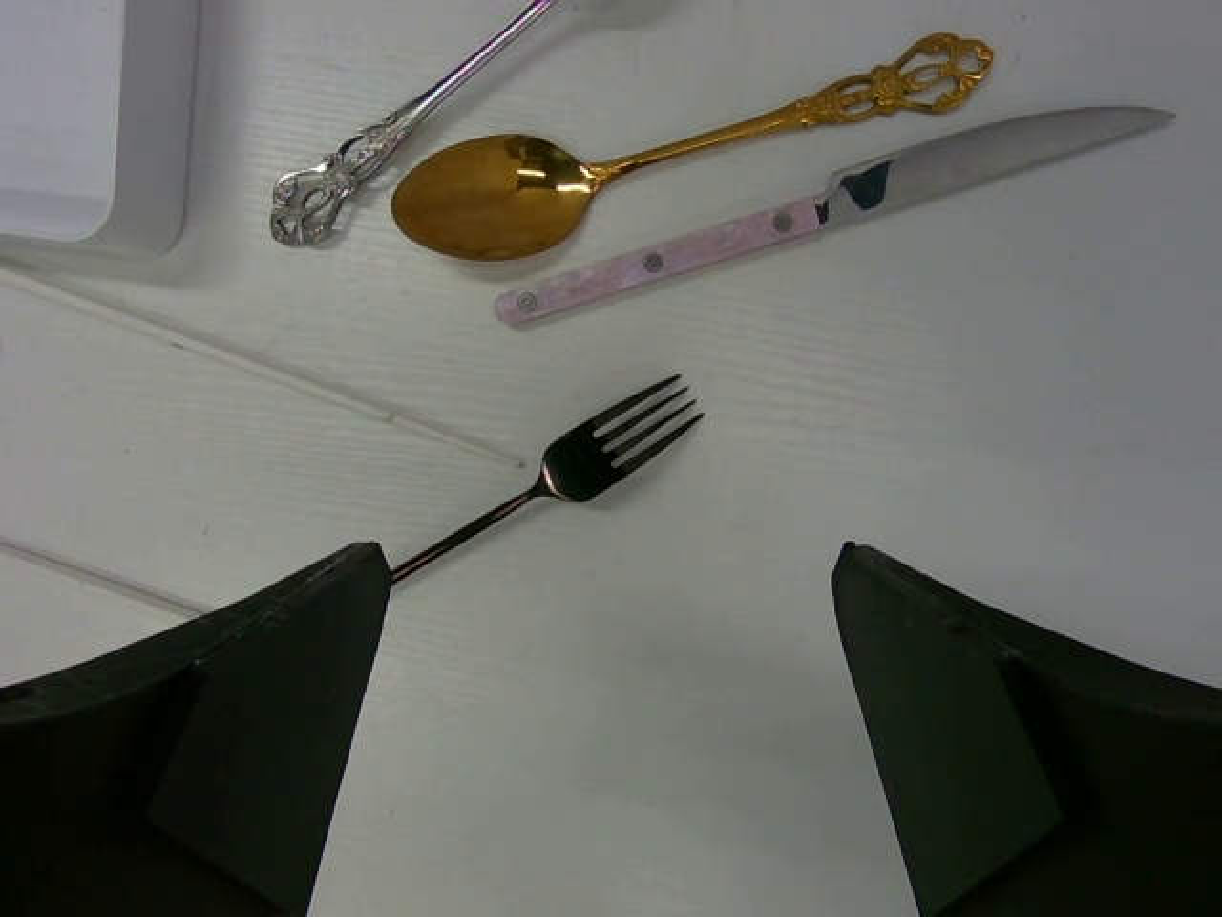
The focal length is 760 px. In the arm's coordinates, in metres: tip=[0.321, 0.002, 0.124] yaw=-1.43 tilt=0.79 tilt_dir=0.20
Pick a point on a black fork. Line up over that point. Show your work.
Black fork: pixel (611, 455)
Spot straight below the gripper: (630, 488)
Gap right in the image ≈ -0.006 m
Gap up in the image ≈ 0.013 m
Image right, in the arm's axes = (cos(yaw), sin(yaw)) = (cos(-1.43), sin(-1.43)) = (0.140, -0.990)
Image up, in the arm's axes = (-sin(yaw), cos(yaw)) = (0.990, 0.140)
Move = gap right × image right + gap up × image up = -0.006 × (0.140, -0.990) + 0.013 × (0.990, 0.140) = (0.012, 0.008) m
New position = tip + move = (0.321, 0.002) + (0.012, 0.008) = (0.333, 0.010) m
Distance to move = √(0.012² + 0.008²) = 0.014 m
Lined up before moving (within 0.02 m)? 0.014 < 0.02, so yes
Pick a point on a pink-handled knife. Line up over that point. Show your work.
Pink-handled knife: pixel (821, 211)
Spot straight below the gripper: (630, 488)
Gap right in the image ≈ 0.066 m
Gap up in the image ≈ 0.096 m
Image right, in the arm's axes = (cos(yaw), sin(yaw)) = (cos(-1.43), sin(-1.43)) = (0.140, -0.990)
Image up, in the arm's axes = (-sin(yaw), cos(yaw)) = (0.990, 0.140)
Move = gap right × image right + gap up × image up = 0.066 × (0.140, -0.990) + 0.096 × (0.990, 0.140) = (0.104, -0.052) m
New position = tip + move = (0.321, 0.002) + (0.104, -0.052) = (0.425, -0.050) m
Distance to move = √(0.104² + (-0.052)²) = 0.116 m
Lined up before moving (within 0.02 m)? 0.116 ≥ 0.02, so no
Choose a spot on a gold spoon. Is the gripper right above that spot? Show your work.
Gold spoon: pixel (497, 191)
Spot straight below the gripper: (630, 488)
Gap right in the image ≈ -0.042 m
Gap up in the image ≈ 0.099 m
Image right, in the arm's axes = (cos(yaw), sin(yaw)) = (cos(-1.43), sin(-1.43)) = (0.140, -0.990)
Image up, in the arm's axes = (-sin(yaw), cos(yaw)) = (0.990, 0.140)
Move = gap right × image right + gap up × image up = -0.042 × (0.140, -0.990) + 0.099 × (0.990, 0.140) = (0.092, 0.055) m
New position = tip + move = (0.321, 0.002) + (0.092, 0.055) = (0.413, 0.057) m
Distance to move = √(0.092² + 0.055²) = 0.107 m
Lined up (within 0.02 m)? 0.107 ≥ 0.02, so no
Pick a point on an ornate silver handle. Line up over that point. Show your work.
Ornate silver handle: pixel (363, 153)
Spot straight below the gripper: (630, 488)
Gap right in the image ≈ -0.096 m
Gap up in the image ≈ 0.121 m
Image right, in the arm's axes = (cos(yaw), sin(yaw)) = (cos(-1.43), sin(-1.43)) = (0.140, -0.990)
Image up, in the arm's axes = (-sin(yaw), cos(yaw)) = (0.990, 0.140)
Move = gap right × image right + gap up × image up = -0.096 × (0.140, -0.990) + 0.121 × (0.990, 0.140) = (0.106, 0.112) m
New position = tip + move = (0.321, 0.002) + (0.106, 0.112) = (0.427, 0.114) m
Distance to move = √(0.106² + 0.112²) = 0.154 m
Lined up before moving (within 0.02 m)? 0.154 ≥ 0.02, so no
